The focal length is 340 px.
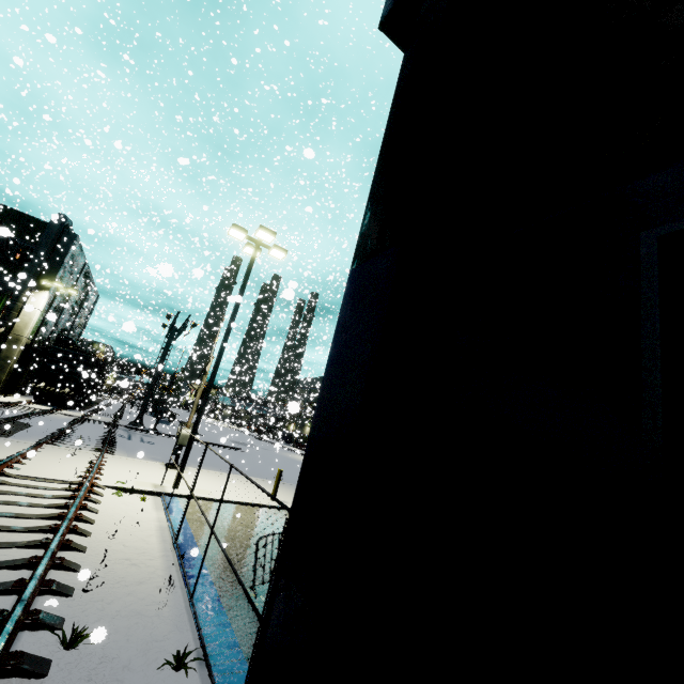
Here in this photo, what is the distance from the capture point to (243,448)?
35.9m

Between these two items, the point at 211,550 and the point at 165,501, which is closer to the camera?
the point at 211,550

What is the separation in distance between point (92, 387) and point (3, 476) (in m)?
36.0

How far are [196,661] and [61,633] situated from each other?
1584 mm

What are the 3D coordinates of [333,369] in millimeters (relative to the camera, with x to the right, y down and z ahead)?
(-93, 316, 3961)

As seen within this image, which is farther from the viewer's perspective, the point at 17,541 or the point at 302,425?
the point at 302,425

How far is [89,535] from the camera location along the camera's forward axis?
6.60 m

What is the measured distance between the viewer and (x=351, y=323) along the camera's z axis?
3.99 m

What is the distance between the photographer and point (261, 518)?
10914 mm

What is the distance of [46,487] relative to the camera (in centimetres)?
873

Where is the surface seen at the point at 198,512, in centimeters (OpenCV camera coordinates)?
(-421, 499, 1001)

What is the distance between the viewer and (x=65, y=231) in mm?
30656

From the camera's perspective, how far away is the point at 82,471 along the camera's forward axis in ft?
35.7

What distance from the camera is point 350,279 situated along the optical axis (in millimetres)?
4418

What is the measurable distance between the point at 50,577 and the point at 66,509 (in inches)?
130

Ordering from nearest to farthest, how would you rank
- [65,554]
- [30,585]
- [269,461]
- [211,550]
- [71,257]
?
1. [30,585]
2. [65,554]
3. [211,550]
4. [269,461]
5. [71,257]

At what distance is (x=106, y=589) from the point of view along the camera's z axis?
17.0 feet

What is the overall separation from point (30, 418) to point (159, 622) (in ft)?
73.4

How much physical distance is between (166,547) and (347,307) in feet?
22.2

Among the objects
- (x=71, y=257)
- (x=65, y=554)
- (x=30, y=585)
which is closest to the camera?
(x=30, y=585)

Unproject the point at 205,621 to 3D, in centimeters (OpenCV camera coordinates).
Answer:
(-198, 407, 498)

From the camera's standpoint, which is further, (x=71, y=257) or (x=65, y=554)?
(x=71, y=257)

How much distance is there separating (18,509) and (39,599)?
3.85 m
